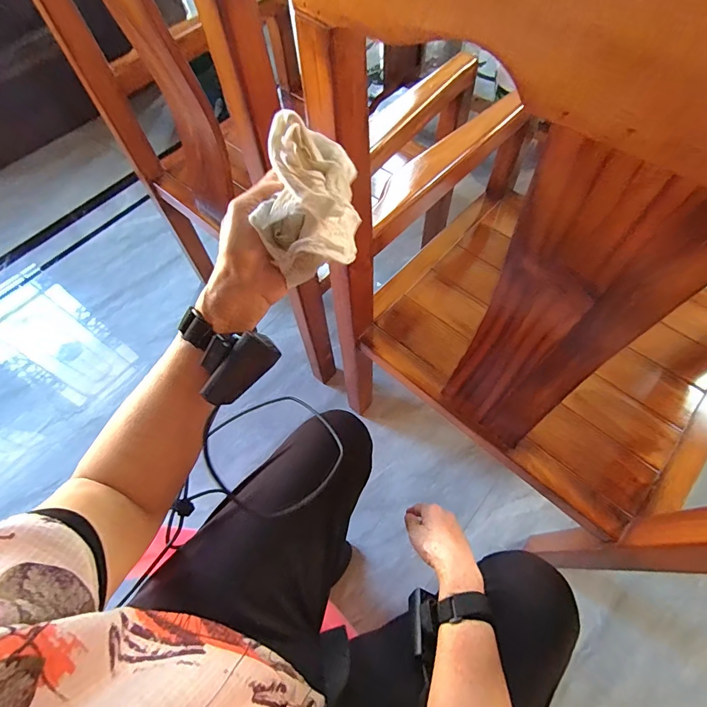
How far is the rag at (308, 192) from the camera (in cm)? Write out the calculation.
Edges: (325, 135), (289, 288)
True size: about 13.9 cm
Apparent size = sqrt((325 - 289)^2 + (288 - 135)^2) = 157 px
Focal length: about 390 px
Distance = focal length * true size / apparent size = 390 * 13.9 / 157 = 34.5 cm
